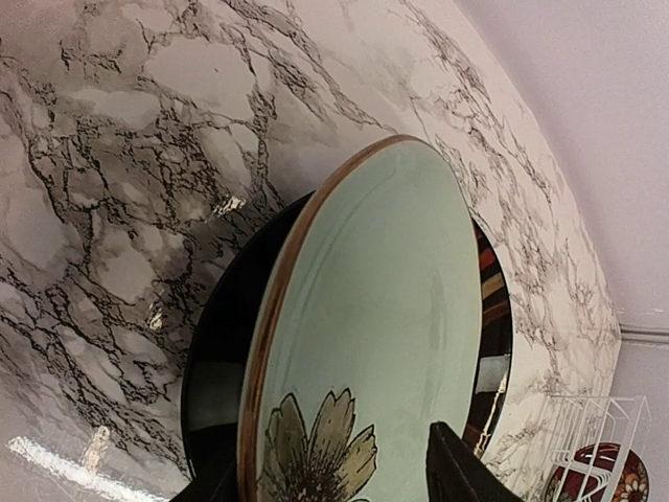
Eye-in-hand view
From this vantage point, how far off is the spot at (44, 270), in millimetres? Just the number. 106
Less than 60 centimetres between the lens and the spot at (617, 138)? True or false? true
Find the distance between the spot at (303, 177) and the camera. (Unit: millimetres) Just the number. 173
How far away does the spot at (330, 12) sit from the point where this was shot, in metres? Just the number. 0.184
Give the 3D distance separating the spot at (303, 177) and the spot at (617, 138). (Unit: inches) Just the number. 15.0
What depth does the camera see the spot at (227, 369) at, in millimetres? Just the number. 125
